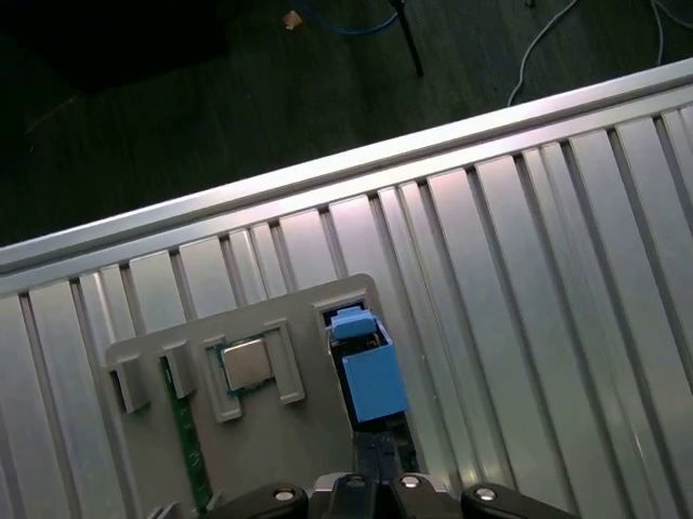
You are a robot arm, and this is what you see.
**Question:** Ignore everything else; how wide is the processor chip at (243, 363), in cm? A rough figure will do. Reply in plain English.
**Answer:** Measured across, the processor chip at (243, 363) comes to 3 centimeters.

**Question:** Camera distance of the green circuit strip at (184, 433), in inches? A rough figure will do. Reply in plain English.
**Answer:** The camera sees the green circuit strip at (184, 433) at a depth of 11 inches.

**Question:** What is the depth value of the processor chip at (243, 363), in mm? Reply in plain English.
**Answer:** Measured from the camera, the processor chip at (243, 363) is 304 millimeters away.

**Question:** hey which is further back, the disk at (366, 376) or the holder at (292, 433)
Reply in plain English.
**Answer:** Between the disk at (366, 376) and the holder at (292, 433), the greater distance from the camera belongs to the holder.

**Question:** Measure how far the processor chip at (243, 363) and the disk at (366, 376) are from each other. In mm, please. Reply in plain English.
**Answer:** The direct distance between the processor chip at (243, 363) and the disk at (366, 376) works out to 162 millimeters.

